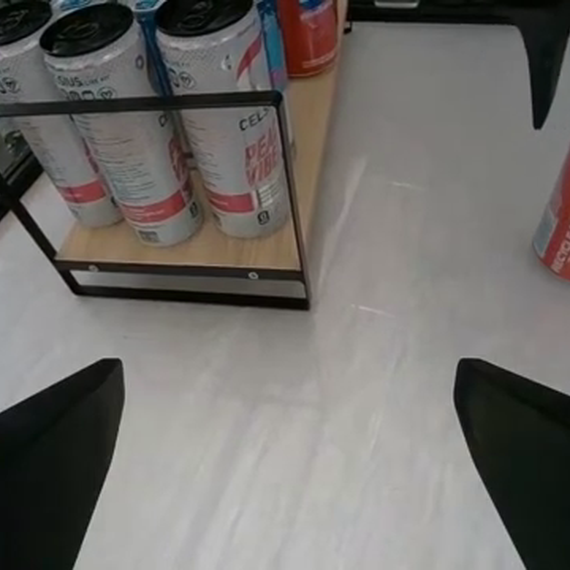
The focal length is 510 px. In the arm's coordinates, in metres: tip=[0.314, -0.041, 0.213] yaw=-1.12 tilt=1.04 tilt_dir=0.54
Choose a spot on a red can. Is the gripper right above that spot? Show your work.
Red can: at (307, 41)
Going straight down, the gripper lands: below the picture
Error right in the picture ≈ 0.032 m
Error up in the picture ≈ 0.397 m
Picture right, in the arm's axes = (cos(yaw), sin(yaw)) = (cos(-1.12), sin(-1.12)) = (0.436, -0.900)
Picture up, in the arm's axes = (-sin(yaw), cos(yaw)) = (0.900, 0.436)
Move = error right * picture right + error up * picture up = 0.032 * (0.436, -0.900) + 0.397 * (0.900, 0.436) = (0.371, 0.144) m
Goal = tip + move = (0.314, -0.041) + (0.371, 0.144) = (0.685, 0.103) m
Length of the move = sqrt(0.371^2 + 0.144^2) = 0.398 m
Lined up (within 0.02 m)? 0.398 >= 0.02, so no
